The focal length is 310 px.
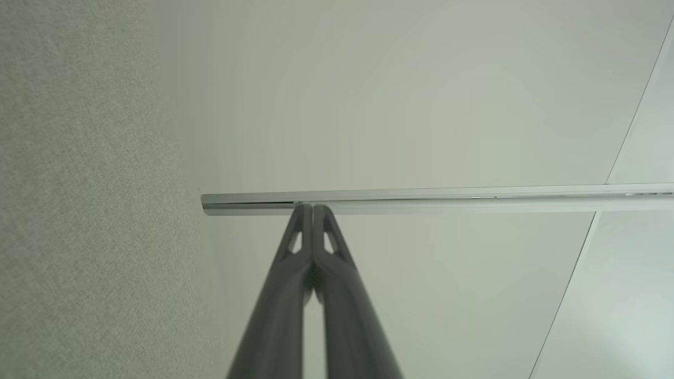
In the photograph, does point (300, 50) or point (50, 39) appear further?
point (300, 50)

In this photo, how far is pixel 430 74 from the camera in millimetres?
585

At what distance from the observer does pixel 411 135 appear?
63.1 cm

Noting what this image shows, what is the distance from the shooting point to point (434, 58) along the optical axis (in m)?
0.57

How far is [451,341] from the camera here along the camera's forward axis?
860 mm

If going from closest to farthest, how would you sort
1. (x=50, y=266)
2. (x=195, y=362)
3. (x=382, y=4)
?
(x=50, y=266) → (x=195, y=362) → (x=382, y=4)

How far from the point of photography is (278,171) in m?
0.70

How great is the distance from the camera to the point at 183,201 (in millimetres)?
325

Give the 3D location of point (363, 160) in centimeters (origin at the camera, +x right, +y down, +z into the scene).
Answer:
(5.6, -6.3, 66.3)

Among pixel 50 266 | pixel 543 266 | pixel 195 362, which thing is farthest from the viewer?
pixel 543 266

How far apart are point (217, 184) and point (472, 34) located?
617 millimetres

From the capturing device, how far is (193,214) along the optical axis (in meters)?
0.35

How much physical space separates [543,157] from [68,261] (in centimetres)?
76.9

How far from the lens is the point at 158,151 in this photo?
0.28 m

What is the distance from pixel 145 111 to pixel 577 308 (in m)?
1.06

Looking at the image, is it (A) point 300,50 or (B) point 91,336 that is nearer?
(B) point 91,336

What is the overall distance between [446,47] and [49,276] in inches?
24.77

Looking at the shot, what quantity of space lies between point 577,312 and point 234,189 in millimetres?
962

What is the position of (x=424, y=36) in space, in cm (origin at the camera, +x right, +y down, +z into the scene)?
(15.8, -27.8, 56.1)

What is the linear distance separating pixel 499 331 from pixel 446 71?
2.345ft

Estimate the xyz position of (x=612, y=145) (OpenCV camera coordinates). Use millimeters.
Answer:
(573, -92, 644)

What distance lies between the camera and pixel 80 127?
182 mm

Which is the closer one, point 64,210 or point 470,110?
point 64,210
